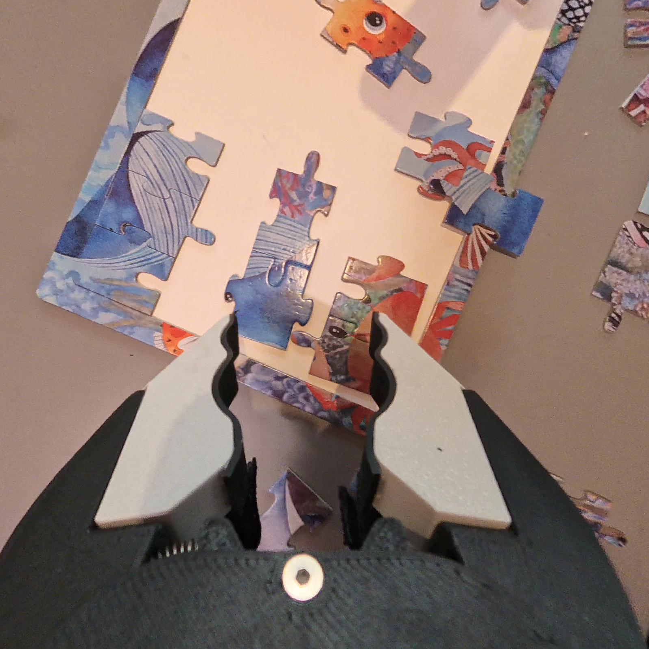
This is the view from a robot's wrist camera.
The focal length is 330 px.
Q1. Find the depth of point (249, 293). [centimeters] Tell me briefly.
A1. 18.0 cm, roughly.

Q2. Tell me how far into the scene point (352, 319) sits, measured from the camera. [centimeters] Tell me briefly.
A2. That's 18.3 cm.

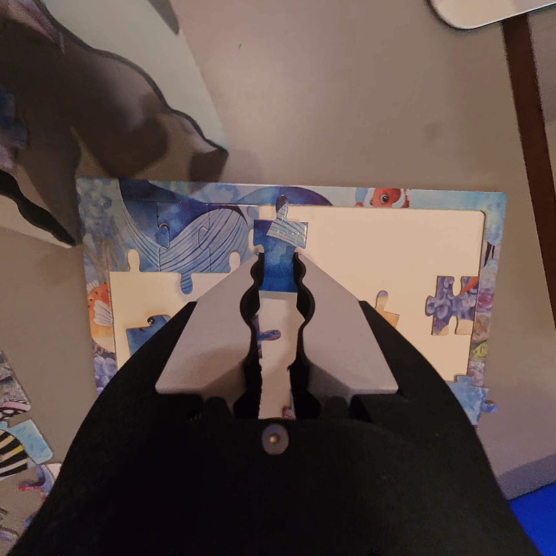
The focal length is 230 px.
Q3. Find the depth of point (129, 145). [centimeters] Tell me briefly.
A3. 15.0 cm, roughly.

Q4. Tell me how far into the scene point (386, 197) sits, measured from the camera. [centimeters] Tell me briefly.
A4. That's 16.9 cm.

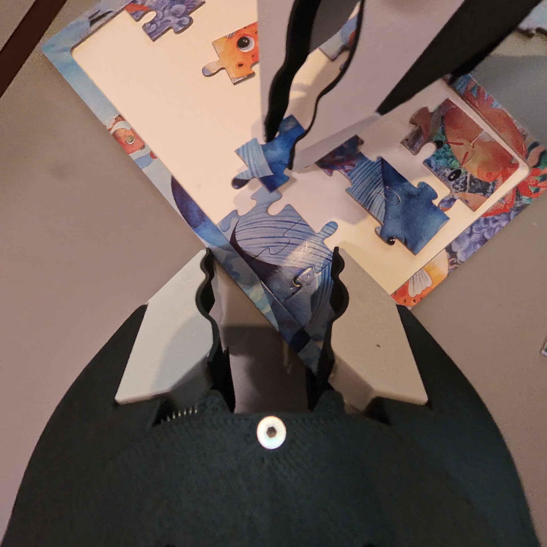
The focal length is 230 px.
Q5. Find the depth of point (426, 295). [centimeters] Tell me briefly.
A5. 15.0 cm, roughly.

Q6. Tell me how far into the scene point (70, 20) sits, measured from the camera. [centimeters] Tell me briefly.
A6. That's 16.4 cm.

